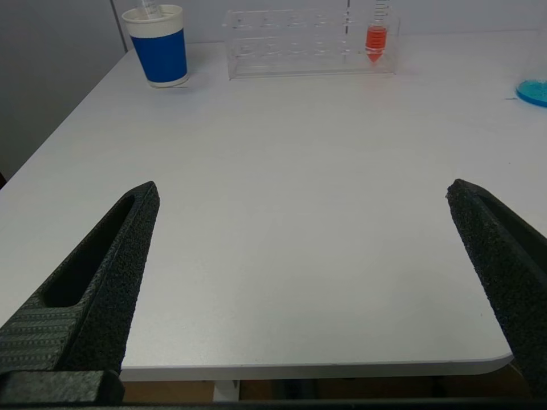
Q1. Compute the depth of the spot at x=146, y=348 in camera coordinates.
A1. I'd say 0.234m.

Q2. The spot at x=53, y=284 nearer to the lens than the spot at x=210, y=239?
A2. yes

Q3. what's the gap in depth from the spot at x=346, y=377 to the spot at x=64, y=206
A3. It's 0.116m farther away.

Q4. Where along the depth axis is the spot at x=312, y=281, counting from the camera?
A4. It's 0.263m away.

Q5. How far away does the spot at x=94, y=320 sit from the point where this was shot?
A5. About 0.077m.

Q6. how far apart the spot at x=346, y=377 and the spot at x=94, y=320
A6. roughly 0.189m

Q7. Give me the direct distance from the spot at x=210, y=239 to the spot at x=146, y=348.
A7. 0.096m or so.

